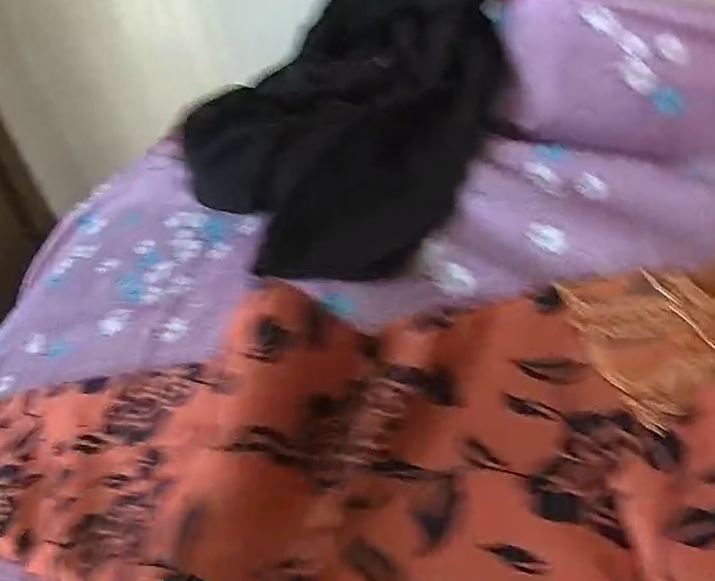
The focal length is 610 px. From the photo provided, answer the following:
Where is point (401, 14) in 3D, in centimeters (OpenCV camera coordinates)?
(3.1, -26.2, 54.1)

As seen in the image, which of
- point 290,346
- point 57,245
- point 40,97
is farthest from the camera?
point 40,97

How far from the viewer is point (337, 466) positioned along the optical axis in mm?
265

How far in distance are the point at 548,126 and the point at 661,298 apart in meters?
0.21

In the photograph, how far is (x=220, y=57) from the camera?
87.8cm

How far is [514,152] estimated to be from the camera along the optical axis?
1.555ft

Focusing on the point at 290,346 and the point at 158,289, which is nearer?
the point at 290,346

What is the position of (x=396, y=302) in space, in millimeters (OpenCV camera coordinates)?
(25, 8, 396)

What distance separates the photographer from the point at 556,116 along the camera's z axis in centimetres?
45.1

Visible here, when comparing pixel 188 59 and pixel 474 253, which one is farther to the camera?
pixel 188 59

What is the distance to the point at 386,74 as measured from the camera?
1.769 feet

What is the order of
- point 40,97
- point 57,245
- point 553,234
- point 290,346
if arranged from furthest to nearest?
point 40,97, point 57,245, point 553,234, point 290,346

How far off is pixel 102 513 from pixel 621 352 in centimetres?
28.6

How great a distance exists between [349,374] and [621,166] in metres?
0.27

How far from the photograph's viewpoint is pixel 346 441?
0.27 metres

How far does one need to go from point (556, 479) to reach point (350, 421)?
9.9cm

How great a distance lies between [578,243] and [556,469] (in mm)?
196

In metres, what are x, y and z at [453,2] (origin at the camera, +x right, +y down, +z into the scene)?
(0.074, -0.262, 0.508)

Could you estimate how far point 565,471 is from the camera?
235 mm

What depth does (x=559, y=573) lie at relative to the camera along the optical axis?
0.654 ft

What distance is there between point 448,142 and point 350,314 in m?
0.17

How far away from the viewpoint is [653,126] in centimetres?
41.0

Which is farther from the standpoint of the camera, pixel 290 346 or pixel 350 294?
pixel 350 294
